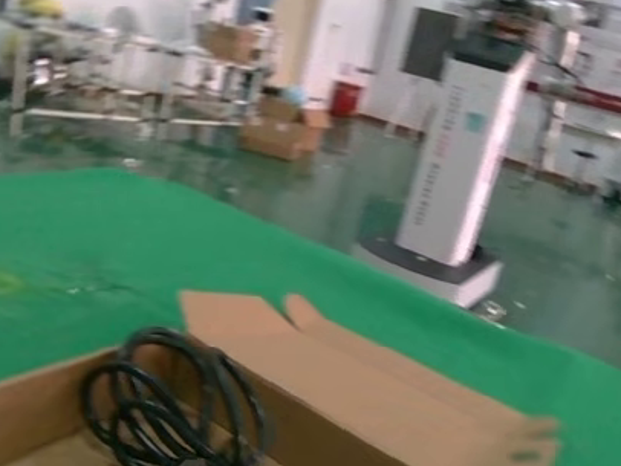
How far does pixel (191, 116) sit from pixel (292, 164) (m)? 1.048 m
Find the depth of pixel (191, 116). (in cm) 532.0 cm
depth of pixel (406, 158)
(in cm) 605.2 cm
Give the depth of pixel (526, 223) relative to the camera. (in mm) 4655 mm
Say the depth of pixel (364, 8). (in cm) 682.7 cm
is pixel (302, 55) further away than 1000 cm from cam no
